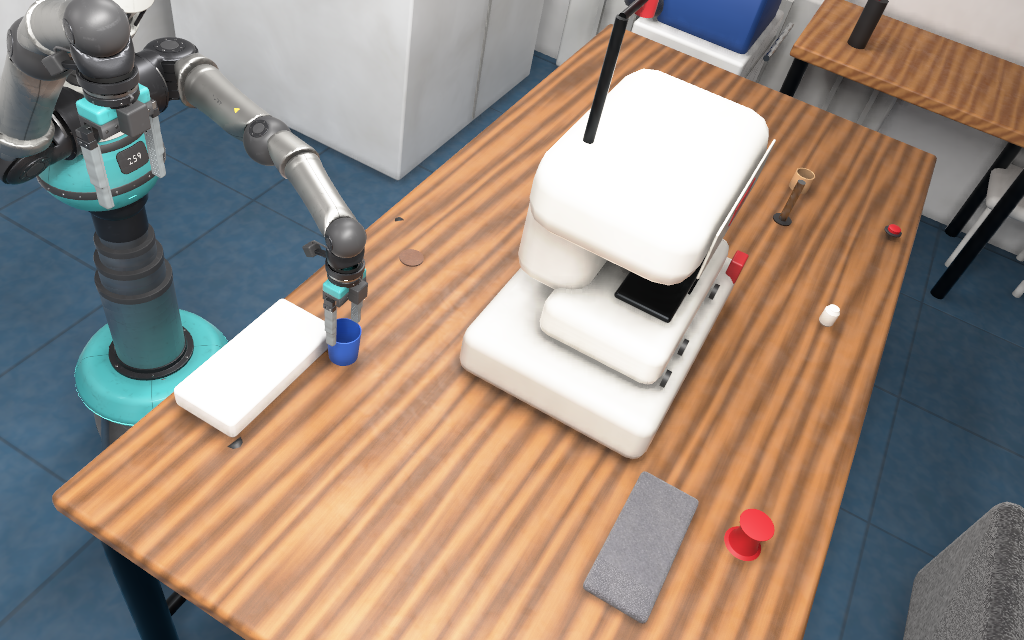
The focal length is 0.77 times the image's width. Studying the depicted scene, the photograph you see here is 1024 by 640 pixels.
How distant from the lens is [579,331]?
4.948 ft

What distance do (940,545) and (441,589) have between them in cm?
183.6

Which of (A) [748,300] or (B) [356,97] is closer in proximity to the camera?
(A) [748,300]

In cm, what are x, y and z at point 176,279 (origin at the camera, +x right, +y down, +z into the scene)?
(-112.4, -13.6, 267.3)

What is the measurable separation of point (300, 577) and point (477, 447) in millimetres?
398

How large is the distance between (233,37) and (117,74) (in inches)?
97.38

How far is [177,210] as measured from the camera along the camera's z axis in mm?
2902

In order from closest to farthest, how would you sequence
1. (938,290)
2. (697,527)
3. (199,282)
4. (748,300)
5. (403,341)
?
(697,527)
(403,341)
(748,300)
(199,282)
(938,290)

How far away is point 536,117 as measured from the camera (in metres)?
2.349

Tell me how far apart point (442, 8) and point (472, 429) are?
190.4 centimetres

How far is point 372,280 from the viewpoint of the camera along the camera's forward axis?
5.830ft

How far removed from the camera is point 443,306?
175.8cm

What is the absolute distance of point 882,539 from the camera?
95.36 inches

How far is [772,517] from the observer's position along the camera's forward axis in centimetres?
151.9

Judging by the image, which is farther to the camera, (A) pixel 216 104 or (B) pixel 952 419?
(B) pixel 952 419

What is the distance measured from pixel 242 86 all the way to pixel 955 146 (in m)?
3.059

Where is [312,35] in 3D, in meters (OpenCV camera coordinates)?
(-0.747, -1.065, 2.986)

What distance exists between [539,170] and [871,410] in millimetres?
1967

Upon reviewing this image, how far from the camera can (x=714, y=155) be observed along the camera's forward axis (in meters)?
1.390

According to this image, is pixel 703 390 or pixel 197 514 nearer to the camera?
pixel 197 514

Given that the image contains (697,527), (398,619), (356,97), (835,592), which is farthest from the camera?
(356,97)

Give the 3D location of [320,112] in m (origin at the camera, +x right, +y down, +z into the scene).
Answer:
(-0.769, -0.834, 3.205)

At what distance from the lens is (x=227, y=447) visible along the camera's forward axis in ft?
4.691
